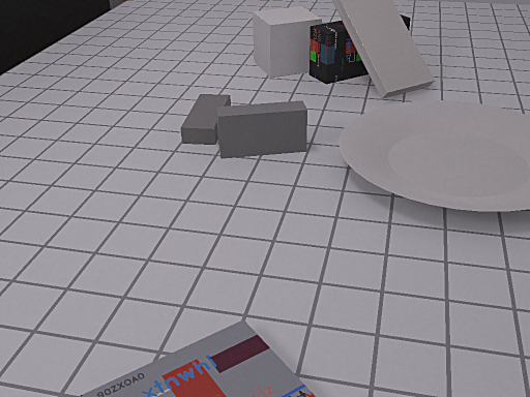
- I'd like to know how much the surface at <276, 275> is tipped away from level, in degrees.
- 0°.
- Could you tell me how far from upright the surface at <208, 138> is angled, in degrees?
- 0°.
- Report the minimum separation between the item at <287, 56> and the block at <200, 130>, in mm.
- 120 mm.
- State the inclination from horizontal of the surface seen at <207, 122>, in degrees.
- 1°.
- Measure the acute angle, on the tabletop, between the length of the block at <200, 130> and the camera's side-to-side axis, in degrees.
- 83°.
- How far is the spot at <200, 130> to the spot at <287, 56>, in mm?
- 234 mm.
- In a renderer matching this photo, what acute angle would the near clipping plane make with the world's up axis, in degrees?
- 32°.
